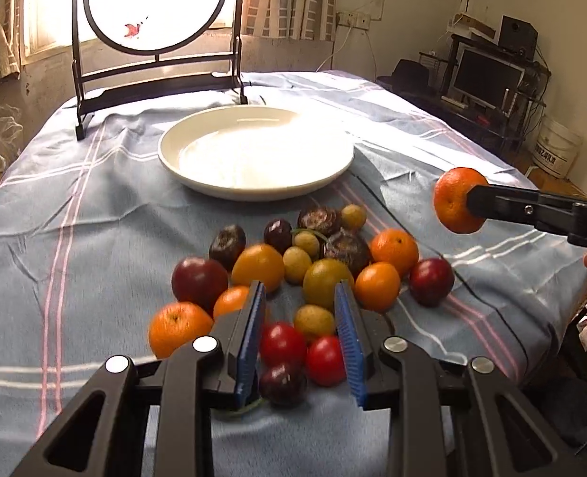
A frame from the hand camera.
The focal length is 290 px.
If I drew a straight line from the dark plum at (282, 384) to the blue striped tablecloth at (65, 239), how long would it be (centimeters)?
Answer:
26.2cm
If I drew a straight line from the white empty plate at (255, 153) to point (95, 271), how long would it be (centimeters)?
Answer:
25.6cm
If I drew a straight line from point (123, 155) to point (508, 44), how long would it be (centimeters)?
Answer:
170.2cm
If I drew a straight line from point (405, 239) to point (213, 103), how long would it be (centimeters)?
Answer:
51.9cm
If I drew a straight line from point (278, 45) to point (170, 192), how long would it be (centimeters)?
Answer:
117.6cm
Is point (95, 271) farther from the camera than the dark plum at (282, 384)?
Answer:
yes
